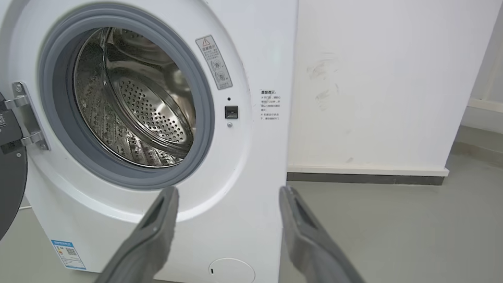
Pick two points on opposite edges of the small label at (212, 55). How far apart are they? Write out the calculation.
True size ≈ 8.1 cm
Opposite edges: (203, 37), (227, 87)
Size in pixels = √((227 − 203)² + (87 − 37)²) = 55 px
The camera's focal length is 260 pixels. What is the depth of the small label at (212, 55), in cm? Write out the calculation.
Depth = focal length × true size / size in pixels = 260 × 8.1 / 55 = 38.3 cm
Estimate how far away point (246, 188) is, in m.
0.490
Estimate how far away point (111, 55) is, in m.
0.791
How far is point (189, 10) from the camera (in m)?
0.369
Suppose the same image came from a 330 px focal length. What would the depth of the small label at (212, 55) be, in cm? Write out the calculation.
Depth = focal length × true size / size in pixels = 330 × 8.1 / 55 = 48.6 cm
